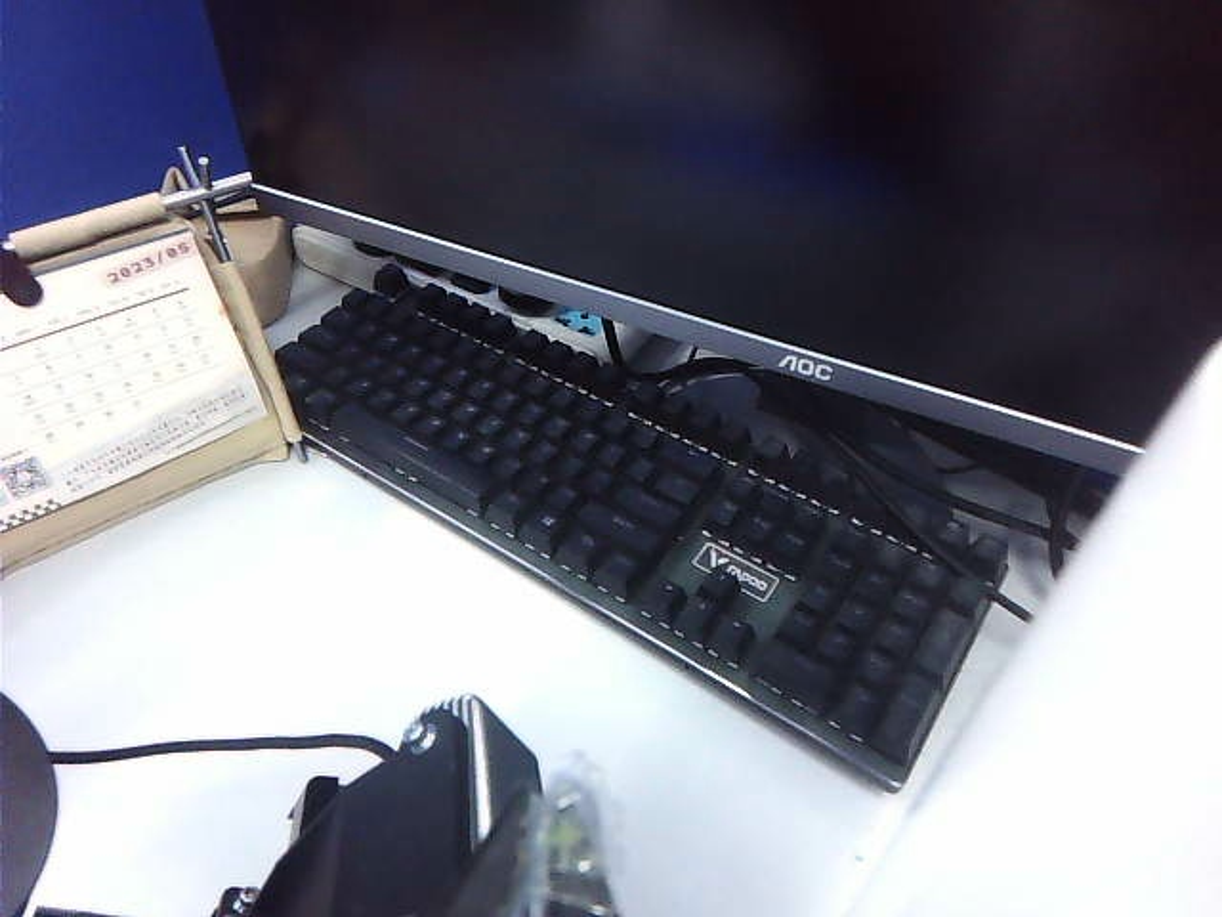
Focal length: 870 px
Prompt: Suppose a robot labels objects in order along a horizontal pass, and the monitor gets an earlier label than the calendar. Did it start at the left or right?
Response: right

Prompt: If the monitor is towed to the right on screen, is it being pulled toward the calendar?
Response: no

